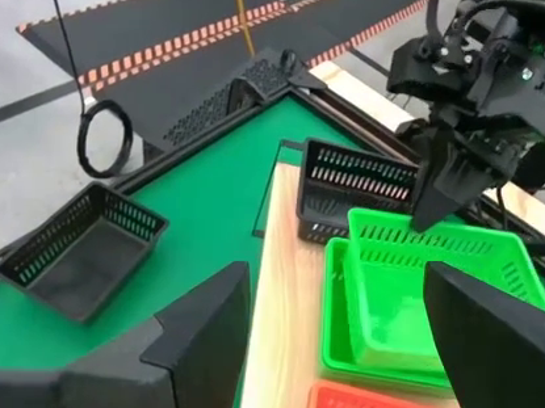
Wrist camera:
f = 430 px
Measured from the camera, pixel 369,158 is 0.468m away.
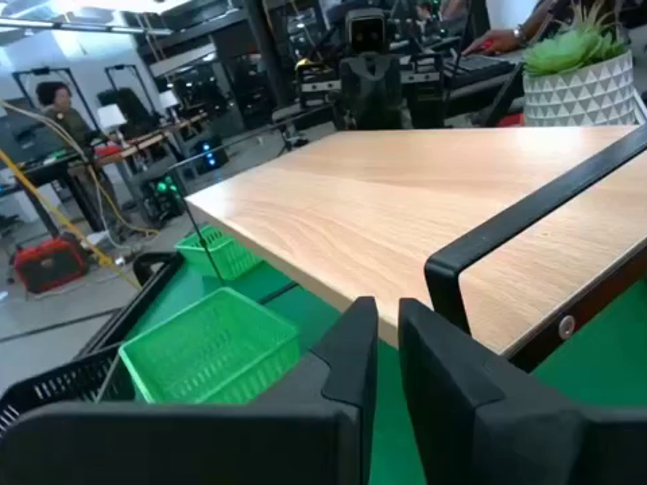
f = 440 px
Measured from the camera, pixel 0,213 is 3.870m away.
